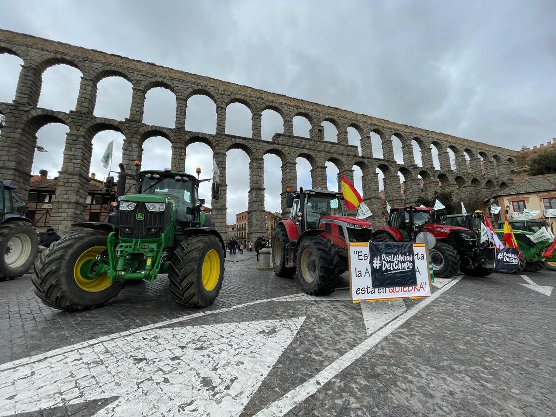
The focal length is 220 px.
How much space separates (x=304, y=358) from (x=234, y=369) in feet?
2.36

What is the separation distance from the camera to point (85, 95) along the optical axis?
1819 cm

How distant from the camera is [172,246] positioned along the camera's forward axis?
4.03 meters

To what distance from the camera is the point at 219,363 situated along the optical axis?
2.12m

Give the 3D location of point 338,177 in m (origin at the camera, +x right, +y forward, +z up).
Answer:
(7.10, 25.61, 3.62)

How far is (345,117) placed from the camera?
2658 centimetres

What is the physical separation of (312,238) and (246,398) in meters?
3.63

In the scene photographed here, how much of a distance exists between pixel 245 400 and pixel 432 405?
4.57 feet

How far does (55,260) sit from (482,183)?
44160 millimetres

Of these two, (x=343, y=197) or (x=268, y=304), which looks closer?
(x=268, y=304)

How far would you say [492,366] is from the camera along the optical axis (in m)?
2.14

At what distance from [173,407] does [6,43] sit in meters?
29.1

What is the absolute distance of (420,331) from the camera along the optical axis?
9.73 feet

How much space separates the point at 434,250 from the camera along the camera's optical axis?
772cm

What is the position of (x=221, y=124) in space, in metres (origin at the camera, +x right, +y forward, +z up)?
(-5.56, 21.38, 8.20)

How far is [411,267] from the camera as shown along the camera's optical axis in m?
4.58

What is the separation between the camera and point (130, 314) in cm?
342

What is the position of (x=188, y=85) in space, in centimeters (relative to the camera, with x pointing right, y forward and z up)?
(-871, 2119, 1195)

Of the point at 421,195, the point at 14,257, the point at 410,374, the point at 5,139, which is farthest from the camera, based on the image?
the point at 421,195

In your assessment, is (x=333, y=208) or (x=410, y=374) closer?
(x=410, y=374)

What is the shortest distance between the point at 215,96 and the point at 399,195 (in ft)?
75.3

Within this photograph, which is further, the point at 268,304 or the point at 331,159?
the point at 331,159

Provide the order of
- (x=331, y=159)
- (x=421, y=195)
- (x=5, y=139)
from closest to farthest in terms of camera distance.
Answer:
1. (x=5, y=139)
2. (x=331, y=159)
3. (x=421, y=195)
